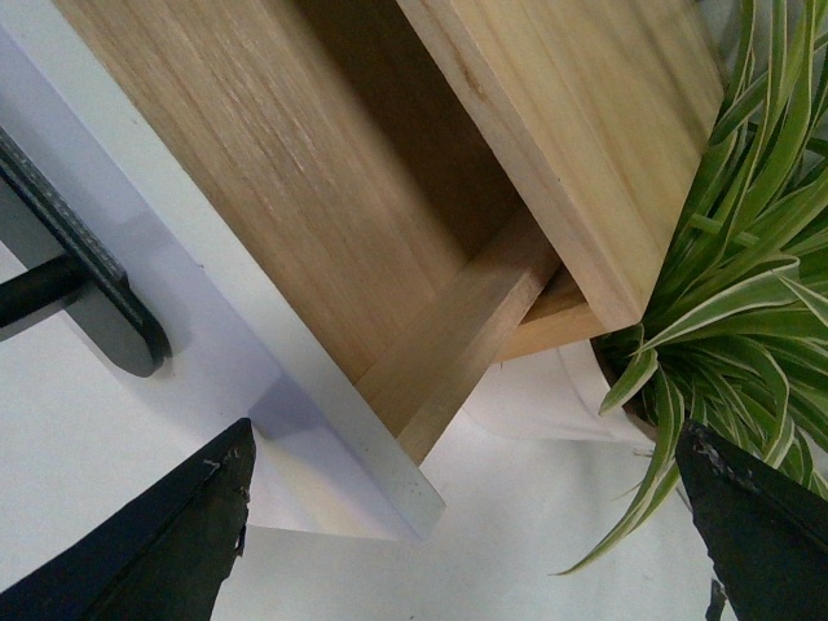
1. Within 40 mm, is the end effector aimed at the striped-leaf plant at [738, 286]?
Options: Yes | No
No
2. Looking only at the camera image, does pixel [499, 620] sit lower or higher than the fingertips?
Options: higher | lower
lower
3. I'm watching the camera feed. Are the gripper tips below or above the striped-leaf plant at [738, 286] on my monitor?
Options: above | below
below
